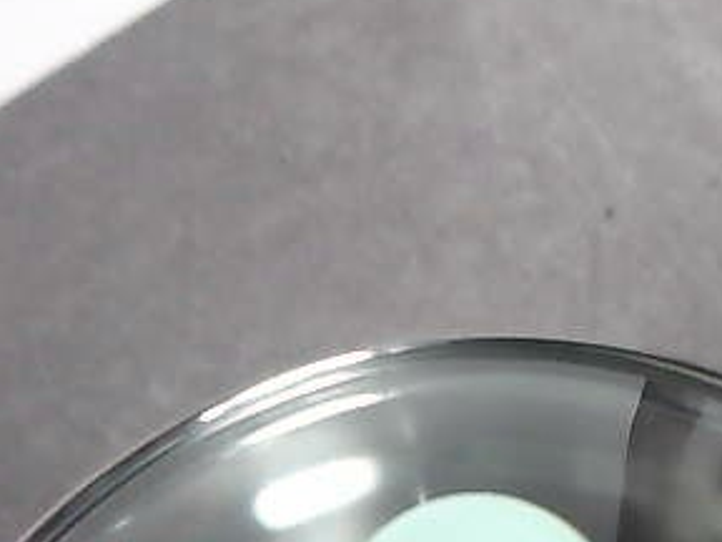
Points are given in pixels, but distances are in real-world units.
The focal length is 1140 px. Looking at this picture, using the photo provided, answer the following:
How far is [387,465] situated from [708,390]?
0.056m

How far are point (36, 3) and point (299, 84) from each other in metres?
0.128

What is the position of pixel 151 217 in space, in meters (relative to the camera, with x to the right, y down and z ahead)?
(-0.086, -0.022, 0.488)

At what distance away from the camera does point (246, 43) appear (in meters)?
0.589

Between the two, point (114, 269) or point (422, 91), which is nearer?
point (114, 269)

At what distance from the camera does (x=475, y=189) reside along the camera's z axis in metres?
0.484

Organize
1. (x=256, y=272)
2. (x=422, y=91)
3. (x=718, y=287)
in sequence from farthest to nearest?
(x=422, y=91) > (x=256, y=272) > (x=718, y=287)

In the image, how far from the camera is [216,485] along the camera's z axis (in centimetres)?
18.8

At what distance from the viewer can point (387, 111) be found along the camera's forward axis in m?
0.534

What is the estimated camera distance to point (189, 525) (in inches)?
7.21

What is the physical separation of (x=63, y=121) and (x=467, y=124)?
18.6cm

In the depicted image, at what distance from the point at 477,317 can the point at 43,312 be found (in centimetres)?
16.6

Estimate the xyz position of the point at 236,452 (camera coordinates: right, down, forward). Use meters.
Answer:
(-0.021, 0.030, 0.191)

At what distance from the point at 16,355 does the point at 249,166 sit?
0.133m

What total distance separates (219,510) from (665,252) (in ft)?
0.974

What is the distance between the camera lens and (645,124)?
1.665 ft

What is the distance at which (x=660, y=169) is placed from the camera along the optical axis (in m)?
0.483

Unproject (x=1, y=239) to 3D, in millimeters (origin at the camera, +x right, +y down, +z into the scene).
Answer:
(-146, -12, 486)

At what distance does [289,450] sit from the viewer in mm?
194

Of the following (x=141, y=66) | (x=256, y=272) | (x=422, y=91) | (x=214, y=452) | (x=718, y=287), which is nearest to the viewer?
(x=214, y=452)

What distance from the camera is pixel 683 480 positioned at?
0.604 ft

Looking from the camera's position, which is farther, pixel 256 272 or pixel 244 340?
pixel 256 272

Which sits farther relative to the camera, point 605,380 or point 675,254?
point 675,254
